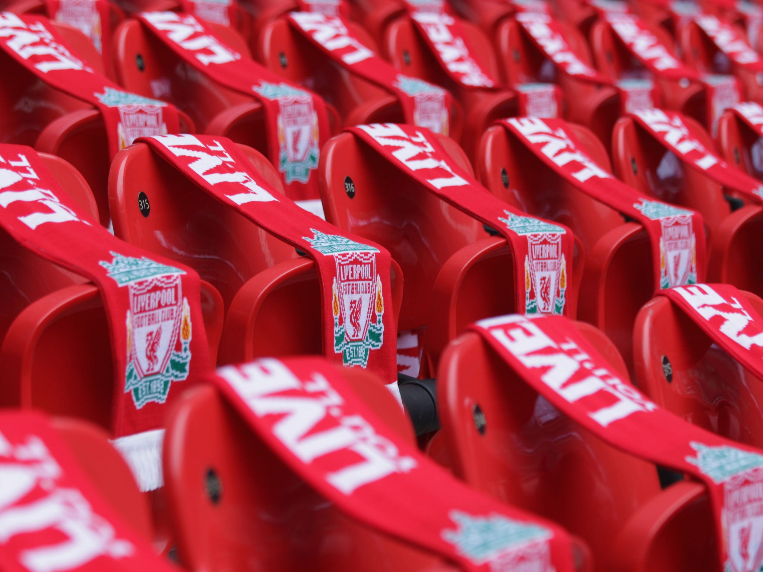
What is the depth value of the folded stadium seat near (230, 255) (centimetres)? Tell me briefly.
279 cm from the camera.
